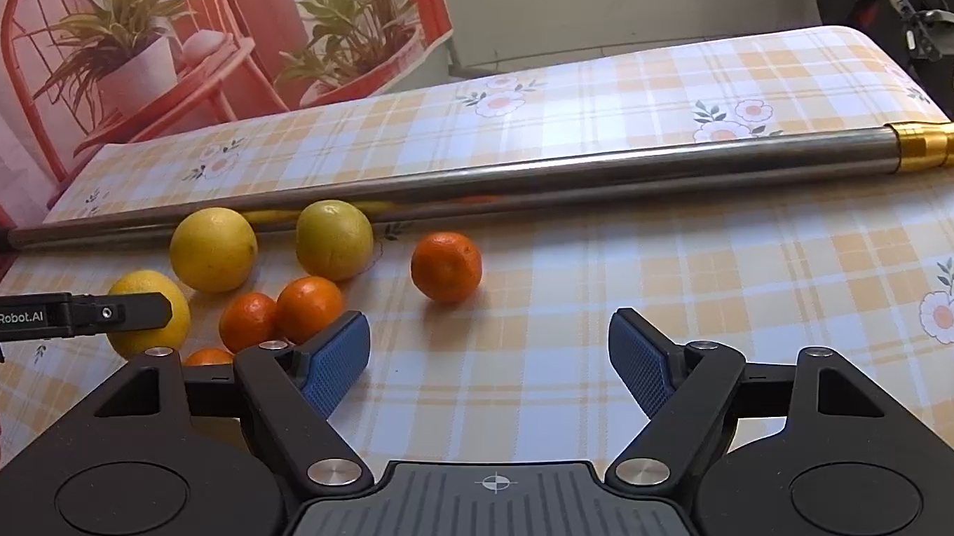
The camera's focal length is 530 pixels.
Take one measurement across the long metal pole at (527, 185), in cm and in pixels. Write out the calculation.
True span ≈ 2.6 cm
Edges: (525, 162), (530, 208)
Apparent span = √((530 - 525)² + (208 - 162)²) = 46 px
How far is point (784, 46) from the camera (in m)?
0.375
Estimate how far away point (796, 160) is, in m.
0.251
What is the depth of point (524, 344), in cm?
23.8
